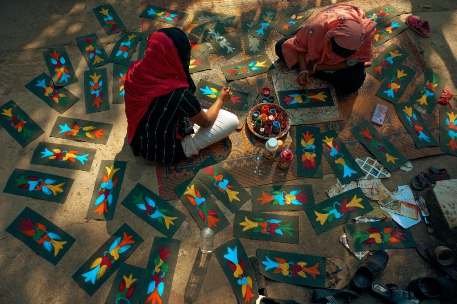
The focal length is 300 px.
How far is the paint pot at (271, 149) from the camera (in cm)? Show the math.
Opposite edges: (273, 137), (269, 158)
Actual size: about 21.9 cm
Apparent size = sqrt((273 - 269)^2 + (158 - 137)^2) = 21 px
Depth = focal length * actual size / apparent size = 300 * 21.9 / 21 = 312.9 cm
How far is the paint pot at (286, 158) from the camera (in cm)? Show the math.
Opposite edges: (285, 149), (285, 169)
Actual size: about 20.2 cm
Apparent size = 169 - 149 = 20 px
Depth = focal length * actual size / apparent size = 300 * 20.2 / 20 = 303.0 cm
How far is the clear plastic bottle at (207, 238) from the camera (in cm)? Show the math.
Opposite edges: (207, 227), (206, 253)
Actual size: about 24.0 cm
Apparent size = sqrt((207 - 206)^2 + (253 - 227)^2) = 26 px
Depth = focal length * actual size / apparent size = 300 * 24.0 / 26 = 276.9 cm
